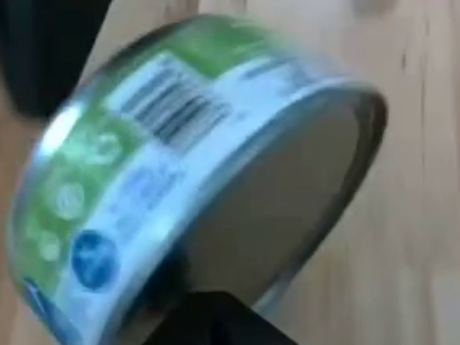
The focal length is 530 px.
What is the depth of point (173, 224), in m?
0.082
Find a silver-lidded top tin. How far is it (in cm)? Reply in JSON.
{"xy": [204, 152], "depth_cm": 8.3}
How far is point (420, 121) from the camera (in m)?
0.166
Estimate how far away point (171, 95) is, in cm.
8.8
